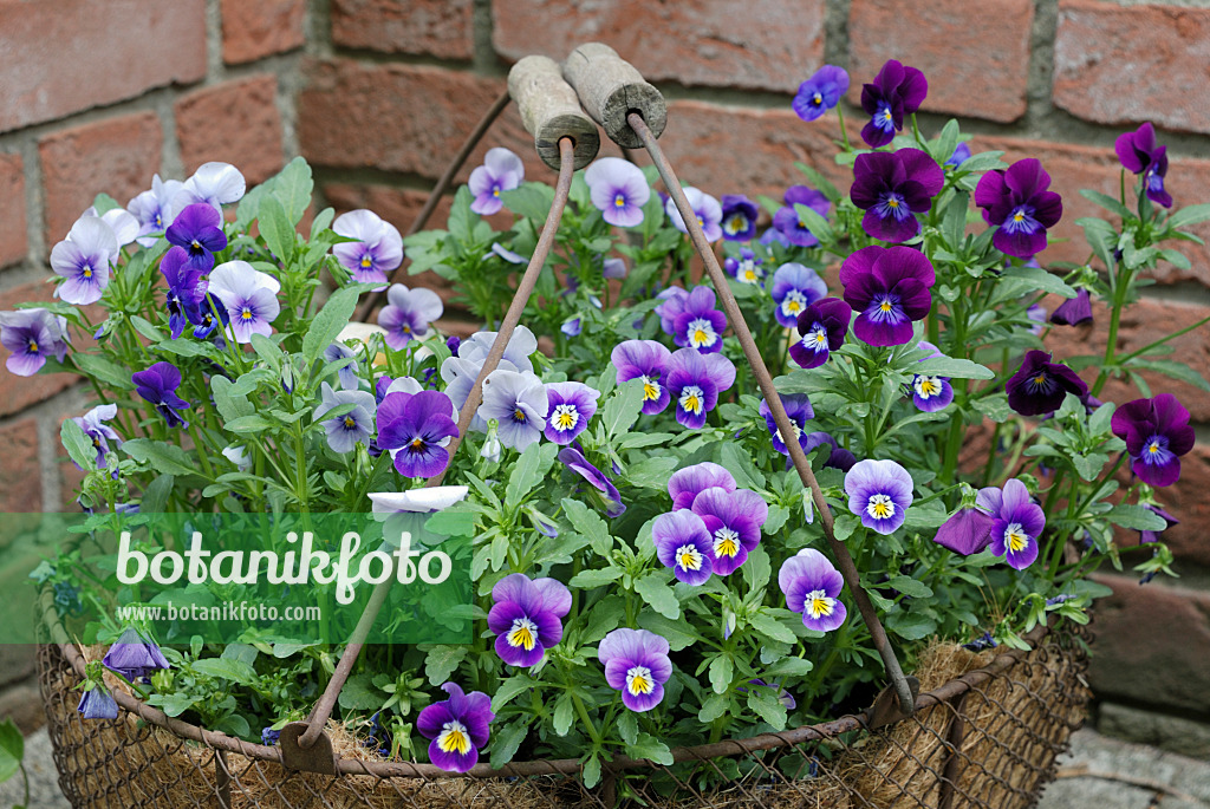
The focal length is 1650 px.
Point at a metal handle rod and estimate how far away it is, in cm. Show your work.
Location: (462, 428)
Endpoints: (303, 748), (573, 143)
Size in the image = √((573 - 303)² + (748 - 143)²) = 663 px
True size ≈ 27.9 cm
Distance = focal length · true size / size in the image = 1650 · 27.9 / 663 = 69.4 cm
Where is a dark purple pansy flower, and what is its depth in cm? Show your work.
Location: (888, 292)
Endpoints: (885, 345), (891, 247)
Size in the image = √((891 - 885)² + (345 - 247)²) = 98 px
True size ≈ 4.5 cm
Distance = focal length · true size / size in the image = 1650 · 4.5 / 98 = 75.8 cm
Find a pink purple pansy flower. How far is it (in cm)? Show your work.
Location: (1019, 207)
Endpoints: (1013, 163), (1026, 258)
Size in the image = √((1026 - 1013)² + (258 - 163)²) = 96 px
True size ≈ 4.6 cm
Distance = focal length · true size / size in the image = 1650 · 4.6 / 96 = 79.1 cm
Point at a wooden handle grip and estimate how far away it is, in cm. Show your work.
Location: (552, 110)
Endpoints: (520, 60), (585, 164)
Size in the image = √((585 - 520)² + (164 - 60)²) = 123 px
True size ≈ 5.9 cm
Distance = focal length · true size / size in the image = 1650 · 5.9 / 123 = 79.1 cm
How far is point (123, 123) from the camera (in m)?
1.060
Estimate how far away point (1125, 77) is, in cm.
101.1
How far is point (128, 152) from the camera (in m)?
1.068
